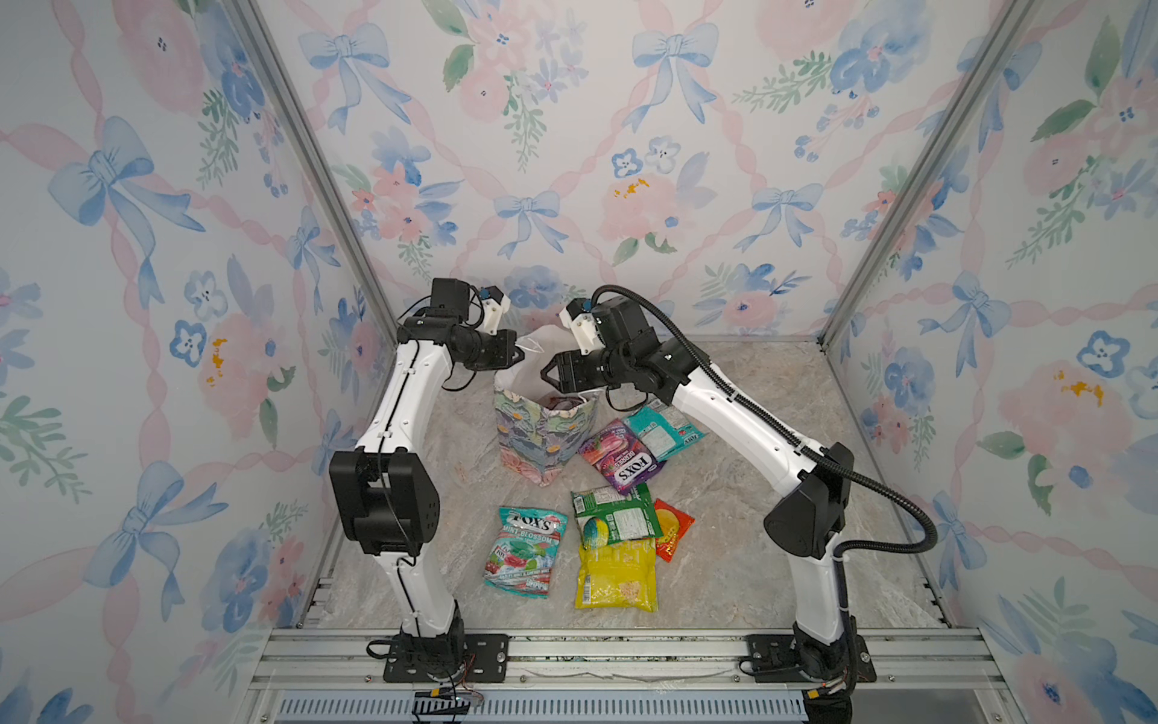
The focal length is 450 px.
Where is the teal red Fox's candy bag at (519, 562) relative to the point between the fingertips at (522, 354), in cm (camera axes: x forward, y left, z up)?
-5.2, -0.2, -38.6
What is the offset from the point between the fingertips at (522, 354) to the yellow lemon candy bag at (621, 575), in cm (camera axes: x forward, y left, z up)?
-5.7, -18.9, -40.7
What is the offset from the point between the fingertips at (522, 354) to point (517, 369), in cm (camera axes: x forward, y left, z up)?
-1.4, 0.8, -3.0
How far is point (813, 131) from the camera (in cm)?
86.4
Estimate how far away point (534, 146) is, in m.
0.89
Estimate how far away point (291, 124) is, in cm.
81.1
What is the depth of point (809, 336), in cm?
126.5
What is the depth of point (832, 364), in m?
1.24
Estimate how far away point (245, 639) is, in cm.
71.4
